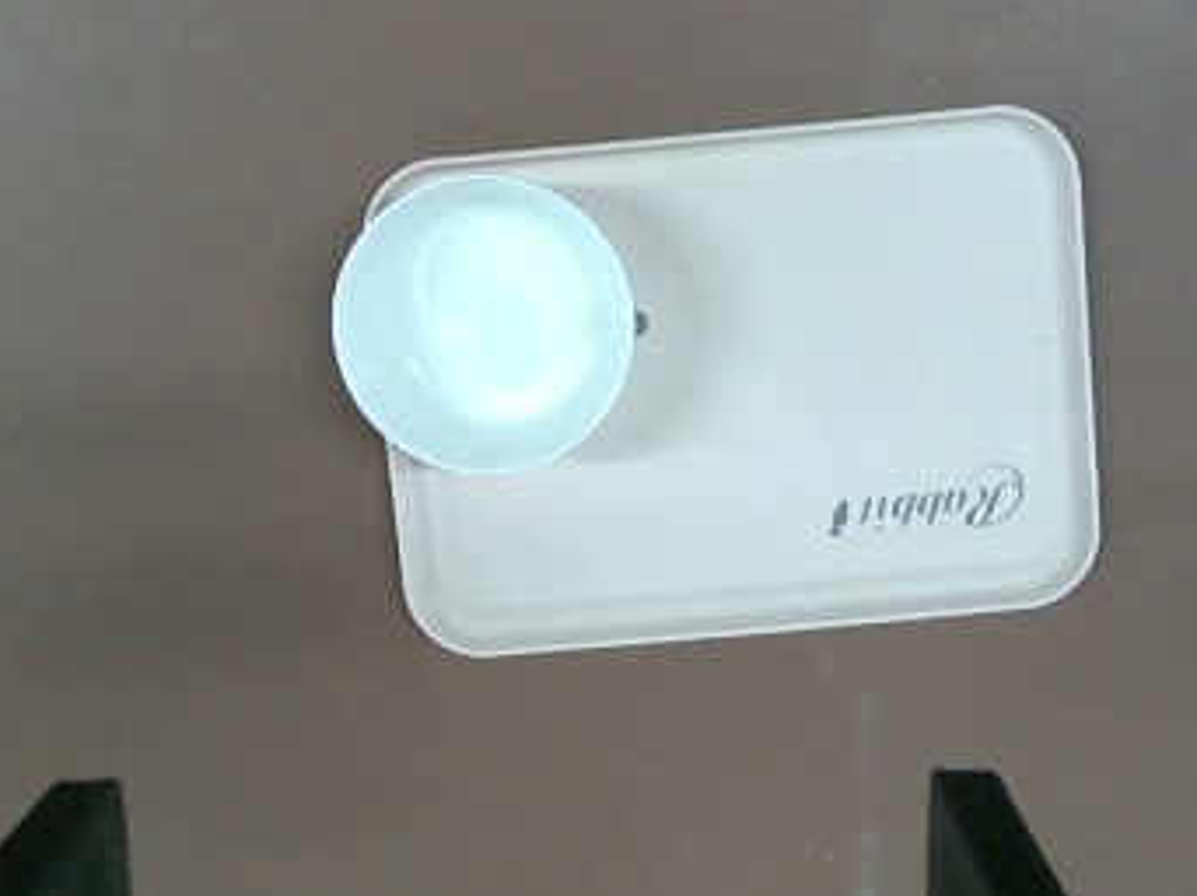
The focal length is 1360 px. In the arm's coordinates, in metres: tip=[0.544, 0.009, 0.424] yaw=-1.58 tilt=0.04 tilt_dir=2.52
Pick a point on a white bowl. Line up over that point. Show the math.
White bowl: at (481, 316)
Where the gripper would land: (618, 326)
Gap right in the image ≈ -0.058 m
Gap up in the image ≈ 0.000 m
Image right, in the arm's axes = (cos(yaw), sin(yaw)) = (cos(-1.58), sin(-1.58)) = (-0.009, -1.000)
Image up, in the arm's axes = (-sin(yaw), cos(yaw)) = (1.000, -0.009)
Move = gap right · image right + gap up · image up = -0.058 · (-0.009, -1.000) + 0.000 · (1.000, -0.009) = (0.001, 0.058) m
Target = tip + move = (0.544, 0.009) + (0.001, 0.058) = (0.545, 0.067) m
Length of the move = √(0.001² + 0.058²) = 0.058 m
Lined up already (within 0.02 m)? 0.058 ≥ 0.02, so no
